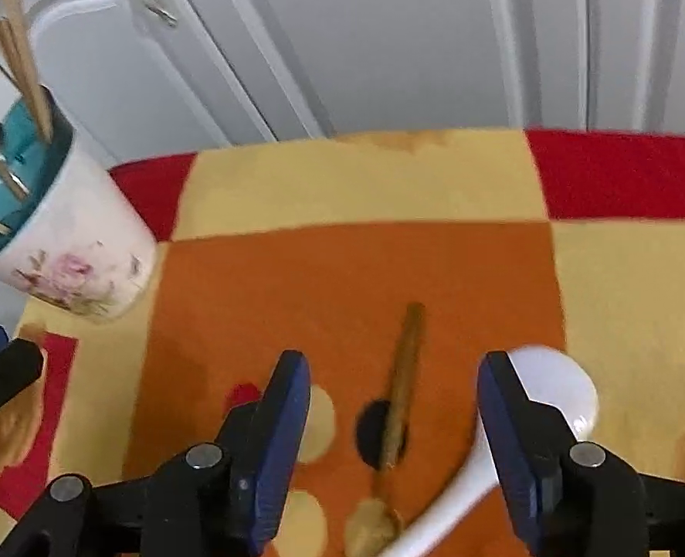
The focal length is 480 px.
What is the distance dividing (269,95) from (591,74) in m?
0.420

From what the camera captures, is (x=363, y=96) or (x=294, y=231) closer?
(x=294, y=231)

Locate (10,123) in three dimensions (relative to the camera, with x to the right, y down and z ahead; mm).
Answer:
(-256, -110, 283)

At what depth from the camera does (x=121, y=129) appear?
0.754 m

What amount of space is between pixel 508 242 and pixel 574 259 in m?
0.037

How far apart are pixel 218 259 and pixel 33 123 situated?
0.183 meters

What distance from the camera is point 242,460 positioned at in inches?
3.22

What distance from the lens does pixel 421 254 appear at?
0.262 meters

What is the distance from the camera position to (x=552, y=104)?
1.708 ft

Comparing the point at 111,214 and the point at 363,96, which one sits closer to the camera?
the point at 111,214

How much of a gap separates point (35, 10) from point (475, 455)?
76.2 centimetres

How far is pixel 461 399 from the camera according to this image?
217 mm

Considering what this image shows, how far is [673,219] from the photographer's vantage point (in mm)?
213

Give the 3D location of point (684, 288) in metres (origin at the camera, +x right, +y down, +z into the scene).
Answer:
(0.171, 0.008, 0.195)

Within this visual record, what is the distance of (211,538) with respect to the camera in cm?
6.6

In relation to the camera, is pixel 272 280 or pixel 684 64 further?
pixel 684 64

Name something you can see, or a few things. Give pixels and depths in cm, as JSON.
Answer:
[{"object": "cloth", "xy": [652, 284], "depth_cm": 20.4}]

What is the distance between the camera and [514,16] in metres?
0.423
